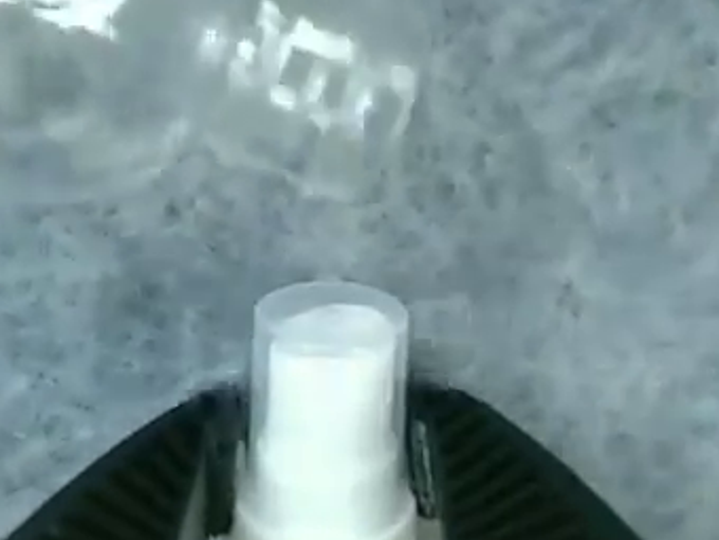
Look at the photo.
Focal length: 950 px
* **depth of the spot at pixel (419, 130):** 0.11 metres.
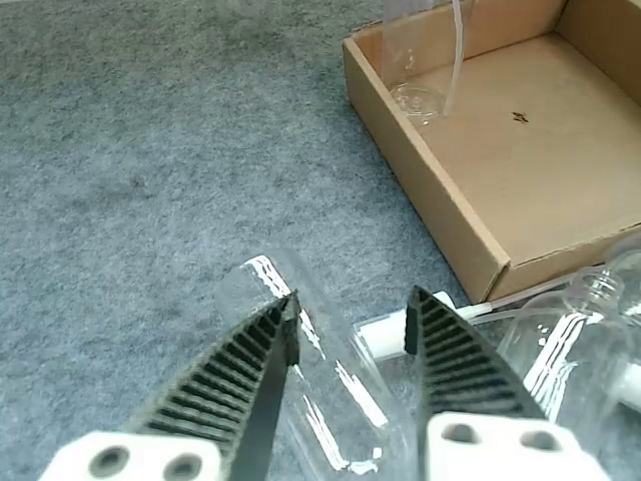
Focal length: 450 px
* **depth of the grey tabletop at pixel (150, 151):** 0.26 metres.
